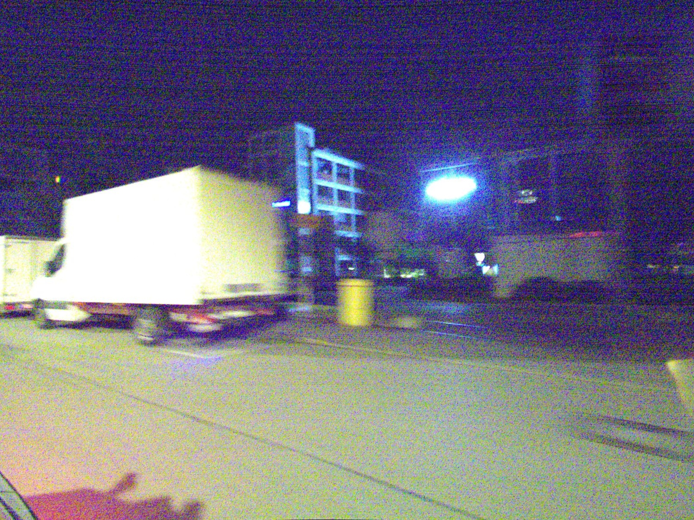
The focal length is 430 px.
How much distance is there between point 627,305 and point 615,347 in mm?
8373

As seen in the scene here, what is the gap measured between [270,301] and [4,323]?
8.71 meters

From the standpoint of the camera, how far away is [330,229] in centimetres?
3389

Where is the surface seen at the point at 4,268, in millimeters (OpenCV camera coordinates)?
(-9888, 233, 12147)

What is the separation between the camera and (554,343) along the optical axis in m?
9.07

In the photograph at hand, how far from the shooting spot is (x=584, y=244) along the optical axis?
60.5 feet

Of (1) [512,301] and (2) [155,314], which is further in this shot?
(1) [512,301]

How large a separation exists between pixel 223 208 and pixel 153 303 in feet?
6.80

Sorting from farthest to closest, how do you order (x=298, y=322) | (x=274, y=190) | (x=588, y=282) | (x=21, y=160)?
1. (x=21, y=160)
2. (x=588, y=282)
3. (x=298, y=322)
4. (x=274, y=190)

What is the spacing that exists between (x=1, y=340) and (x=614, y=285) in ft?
66.2

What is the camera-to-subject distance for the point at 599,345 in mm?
8614

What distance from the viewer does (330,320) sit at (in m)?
10.6

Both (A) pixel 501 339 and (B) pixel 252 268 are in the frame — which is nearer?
(B) pixel 252 268

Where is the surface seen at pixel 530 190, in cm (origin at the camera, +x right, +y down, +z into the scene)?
(2398, -884, 5774)

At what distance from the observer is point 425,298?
76.5 feet

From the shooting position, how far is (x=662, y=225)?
720 inches

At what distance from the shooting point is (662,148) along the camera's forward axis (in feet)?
56.5

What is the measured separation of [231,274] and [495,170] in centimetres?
5657

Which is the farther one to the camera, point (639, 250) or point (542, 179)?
point (542, 179)

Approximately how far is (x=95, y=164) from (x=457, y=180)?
1927 inches

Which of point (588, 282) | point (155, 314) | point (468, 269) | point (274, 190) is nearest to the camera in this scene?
point (155, 314)

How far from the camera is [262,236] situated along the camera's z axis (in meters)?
8.39

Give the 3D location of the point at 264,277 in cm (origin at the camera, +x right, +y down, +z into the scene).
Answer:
(-162, 34, 841)
